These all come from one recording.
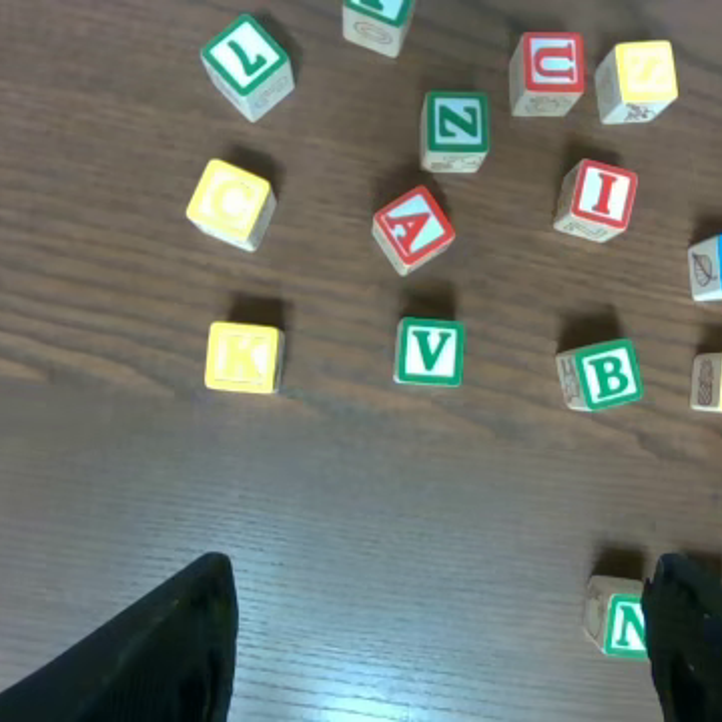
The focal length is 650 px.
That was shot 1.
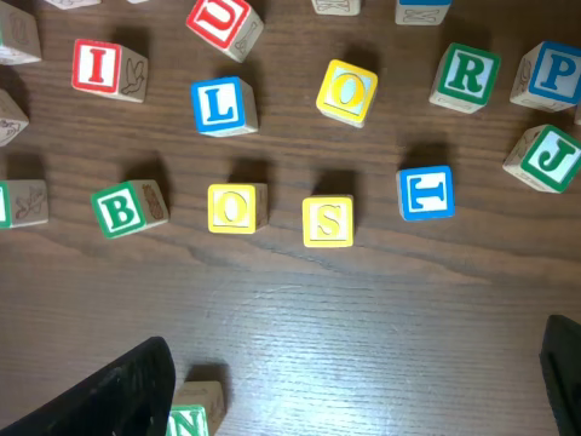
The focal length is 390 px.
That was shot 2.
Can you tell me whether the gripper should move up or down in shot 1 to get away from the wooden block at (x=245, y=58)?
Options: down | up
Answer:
down
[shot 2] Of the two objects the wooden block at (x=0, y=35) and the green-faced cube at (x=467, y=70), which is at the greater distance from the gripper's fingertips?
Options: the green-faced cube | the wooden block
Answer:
the wooden block
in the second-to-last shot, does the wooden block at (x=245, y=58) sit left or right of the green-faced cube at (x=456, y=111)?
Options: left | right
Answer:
left
